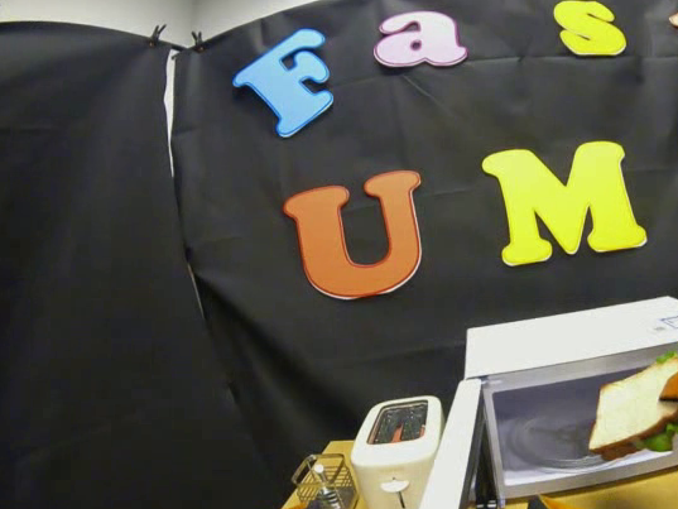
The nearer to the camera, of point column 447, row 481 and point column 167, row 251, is point column 447, row 481.
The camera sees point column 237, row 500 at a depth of 773 mm.
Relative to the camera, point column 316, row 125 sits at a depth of 918 mm.
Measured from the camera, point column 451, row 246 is 837 mm away.
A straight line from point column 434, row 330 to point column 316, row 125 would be 600 mm long.
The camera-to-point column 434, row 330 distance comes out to 826 mm.
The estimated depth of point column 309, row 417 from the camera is 885 mm.
